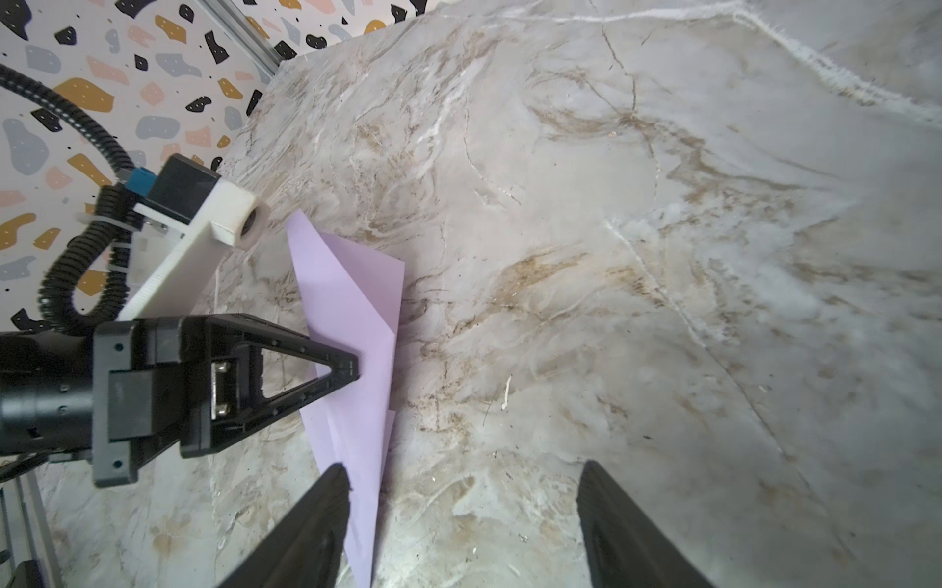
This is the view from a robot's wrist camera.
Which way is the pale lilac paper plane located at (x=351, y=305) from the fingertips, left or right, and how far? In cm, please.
left: 7.1 centimetres
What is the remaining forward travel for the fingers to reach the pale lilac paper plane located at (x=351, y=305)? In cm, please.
12.6 centimetres
